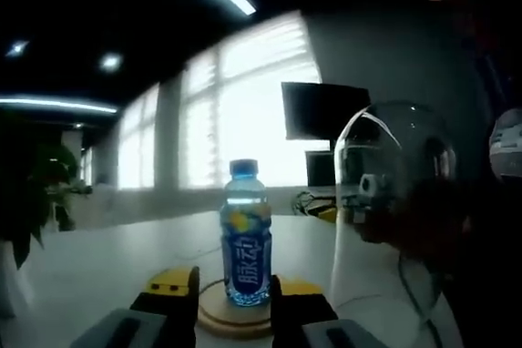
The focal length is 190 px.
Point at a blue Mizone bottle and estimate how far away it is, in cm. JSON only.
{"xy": [246, 245], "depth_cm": 23.8}
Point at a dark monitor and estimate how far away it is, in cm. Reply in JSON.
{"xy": [322, 111], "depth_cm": 104.3}
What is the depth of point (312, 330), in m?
0.05
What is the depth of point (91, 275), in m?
0.30
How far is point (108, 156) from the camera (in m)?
3.89
